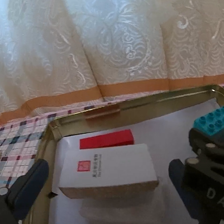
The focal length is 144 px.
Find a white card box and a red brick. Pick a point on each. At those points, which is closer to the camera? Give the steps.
White card box: at (108, 168), depth: about 10.9 cm
Red brick: at (106, 138), depth: about 16.6 cm
Compare the depths: 10.9 < 16.6
Answer: white card box
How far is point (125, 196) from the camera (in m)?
0.114
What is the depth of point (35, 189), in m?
0.077
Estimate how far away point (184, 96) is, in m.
0.210
